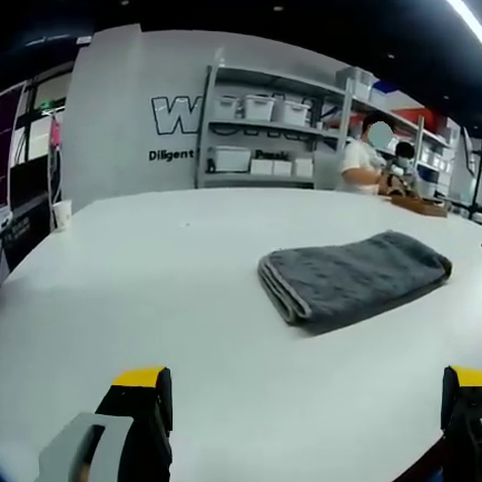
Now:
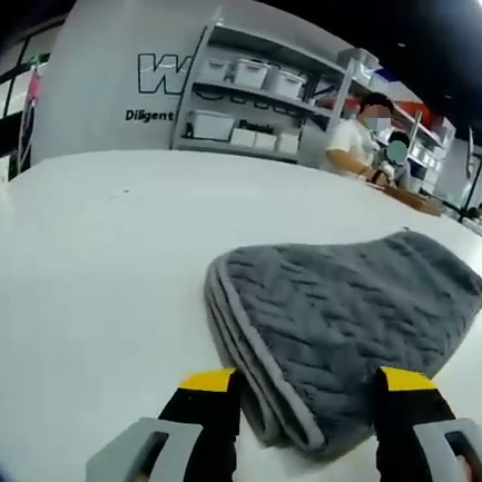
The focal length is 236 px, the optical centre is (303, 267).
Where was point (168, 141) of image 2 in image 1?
[193, 177]
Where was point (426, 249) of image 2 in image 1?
[400, 242]
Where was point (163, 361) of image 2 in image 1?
[242, 300]
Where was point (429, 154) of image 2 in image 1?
[437, 157]
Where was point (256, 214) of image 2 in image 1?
[282, 234]
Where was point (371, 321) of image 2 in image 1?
[343, 277]
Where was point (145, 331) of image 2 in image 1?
[230, 290]
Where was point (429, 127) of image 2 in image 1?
[433, 130]
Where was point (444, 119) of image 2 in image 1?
[448, 120]
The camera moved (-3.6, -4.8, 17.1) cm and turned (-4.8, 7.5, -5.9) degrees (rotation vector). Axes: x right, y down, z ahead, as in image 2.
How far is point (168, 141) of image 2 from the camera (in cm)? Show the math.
In image 1: (193, 177)
Lens distortion: too large to triangulate
Depth ≈ 192.5 cm
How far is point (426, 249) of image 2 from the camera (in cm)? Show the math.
In image 1: (400, 242)
Lens distortion: too large to triangulate
Depth ≈ 31.2 cm
